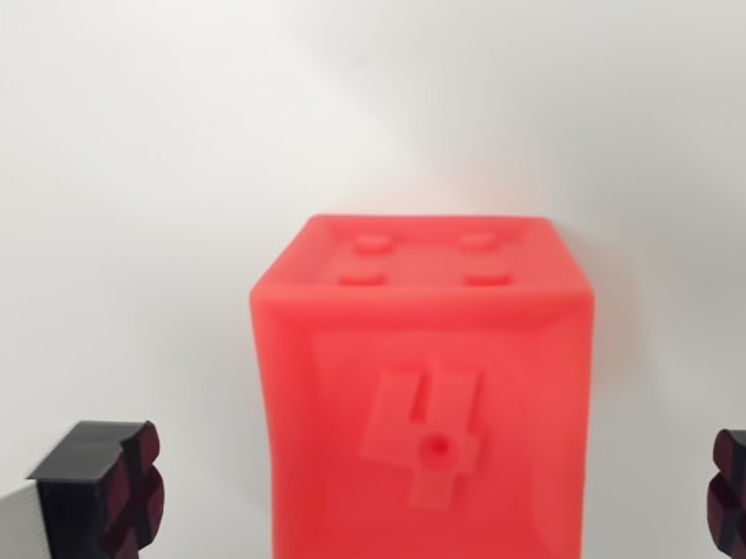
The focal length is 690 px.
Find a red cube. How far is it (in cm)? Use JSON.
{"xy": [426, 341], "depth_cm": 11.4}
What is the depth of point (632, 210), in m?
0.158
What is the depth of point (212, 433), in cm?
17.4
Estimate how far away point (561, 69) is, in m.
0.149
